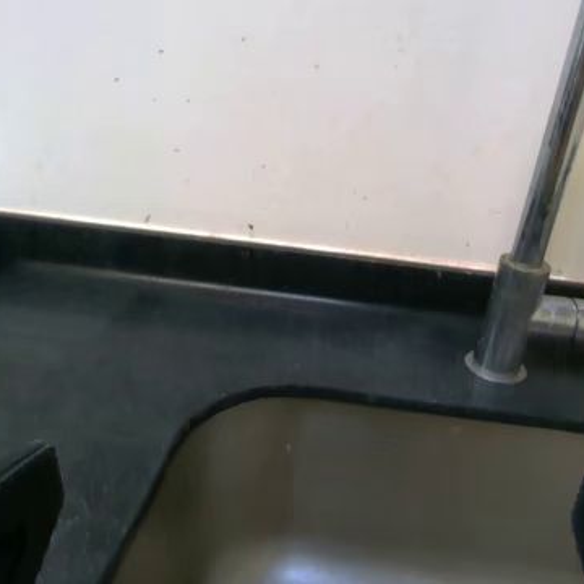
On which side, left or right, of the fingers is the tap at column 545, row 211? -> Going by the photo, right.
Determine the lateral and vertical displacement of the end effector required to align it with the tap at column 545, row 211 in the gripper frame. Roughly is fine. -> It's 0.15 m right and 0.05 m down in the gripper's frame.
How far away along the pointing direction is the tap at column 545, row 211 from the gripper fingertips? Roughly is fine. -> 0.29 m forward.
